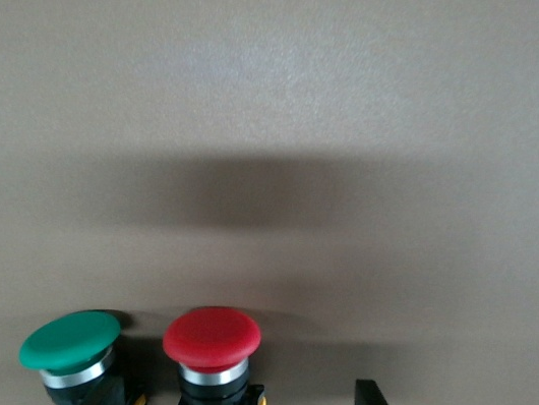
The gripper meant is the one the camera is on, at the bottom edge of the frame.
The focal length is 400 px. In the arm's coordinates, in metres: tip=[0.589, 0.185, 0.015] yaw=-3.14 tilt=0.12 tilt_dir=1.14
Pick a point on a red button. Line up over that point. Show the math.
Red button: at (208, 340)
Where the gripper would land: (243, 389)
Gap right in the picture ~ -0.012 m
Gap up in the picture ~ 0.025 m
Picture right, in the arm's axes = (cos(yaw), sin(yaw)) = (cos(-3.14), sin(-3.14)) = (-1.000, -0.002)
Picture up, in the arm's axes = (-sin(yaw), cos(yaw)) = (0.002, -1.000)
Move = gap right * picture right + gap up * picture up = -0.012 * (-1.000, -0.002) + 0.025 * (0.002, -1.000) = (0.012, -0.025) m
Target = tip + move = (0.589, 0.185) + (0.012, -0.025) = (0.601, 0.160) m
Length of the move = sqrt(0.012**2 + (-0.025)**2) = 0.028 m
Lined up before the move (within 0.02 m)? 0.028 >= 0.02, so no
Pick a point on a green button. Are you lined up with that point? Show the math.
Green button: at (70, 343)
Where the gripper would land: (243, 389)
Gap right in the picture ~ -0.067 m
Gap up in the picture ~ 0.023 m
Picture right, in the arm's axes = (cos(yaw), sin(yaw)) = (cos(-3.14), sin(-3.14)) = (-1.000, -0.002)
Picture up, in the arm's axes = (-sin(yaw), cos(yaw)) = (0.002, -1.000)
Move = gap right * picture right + gap up * picture up = -0.067 * (-1.000, -0.002) + 0.023 * (0.002, -1.000) = (0.067, -0.023) m
Target = tip + move = (0.589, 0.185) + (0.067, -0.023) = (0.656, 0.162) m
Length of the move = sqrt(0.067**2 + (-0.023)**2) = 0.071 m
Lined up (within 0.02 m)? 0.071 >= 0.02, so no
